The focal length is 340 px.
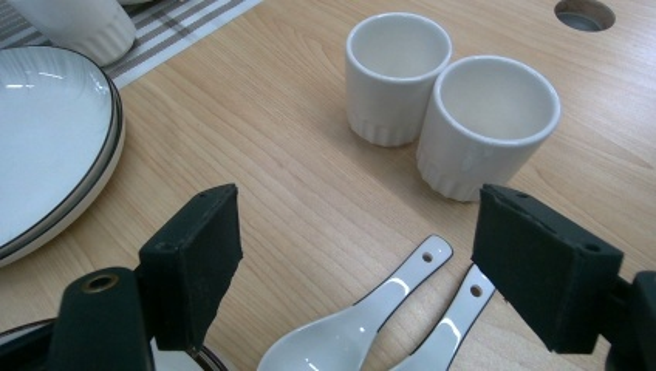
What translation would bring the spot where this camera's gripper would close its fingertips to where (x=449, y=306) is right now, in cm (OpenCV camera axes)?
(5.7, 5.7, 6.7)

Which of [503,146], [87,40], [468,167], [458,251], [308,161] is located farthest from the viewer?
[87,40]

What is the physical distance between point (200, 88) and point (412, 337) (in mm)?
246

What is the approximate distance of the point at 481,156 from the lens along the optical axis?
6.69 inches

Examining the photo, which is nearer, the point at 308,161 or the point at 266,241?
the point at 266,241

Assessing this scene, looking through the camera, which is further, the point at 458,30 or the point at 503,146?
the point at 458,30

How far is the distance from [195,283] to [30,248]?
0.19m

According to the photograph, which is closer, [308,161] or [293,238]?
[293,238]

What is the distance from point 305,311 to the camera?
0.19m

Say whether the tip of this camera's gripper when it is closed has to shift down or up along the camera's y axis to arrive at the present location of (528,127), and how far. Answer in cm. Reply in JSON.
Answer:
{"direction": "up", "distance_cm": 4.0}

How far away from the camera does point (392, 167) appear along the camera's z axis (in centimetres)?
23.5

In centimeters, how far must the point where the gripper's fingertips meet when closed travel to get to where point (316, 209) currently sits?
11.2

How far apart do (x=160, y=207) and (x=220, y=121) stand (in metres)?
0.08

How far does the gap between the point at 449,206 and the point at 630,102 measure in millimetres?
171

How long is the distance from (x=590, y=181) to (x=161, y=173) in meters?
0.30

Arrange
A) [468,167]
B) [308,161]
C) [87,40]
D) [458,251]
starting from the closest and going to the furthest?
[468,167] < [458,251] < [308,161] < [87,40]

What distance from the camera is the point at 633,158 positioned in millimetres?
229

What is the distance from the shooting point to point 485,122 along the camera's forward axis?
215 mm

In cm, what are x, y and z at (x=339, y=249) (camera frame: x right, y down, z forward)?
(0.8, 4.0, 20.9)

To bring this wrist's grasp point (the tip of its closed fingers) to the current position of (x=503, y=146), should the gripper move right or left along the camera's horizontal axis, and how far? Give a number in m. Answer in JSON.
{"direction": "right", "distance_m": 0.075}

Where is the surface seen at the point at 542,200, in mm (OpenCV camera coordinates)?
(141, 10, 218)

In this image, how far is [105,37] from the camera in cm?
28.0

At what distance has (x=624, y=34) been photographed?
28.8cm

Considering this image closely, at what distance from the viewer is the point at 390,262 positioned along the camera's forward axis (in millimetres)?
203

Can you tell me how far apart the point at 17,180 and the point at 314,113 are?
0.21 metres

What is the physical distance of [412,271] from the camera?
0.19 metres

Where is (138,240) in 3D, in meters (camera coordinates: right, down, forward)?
(-0.123, 0.036, 0.219)
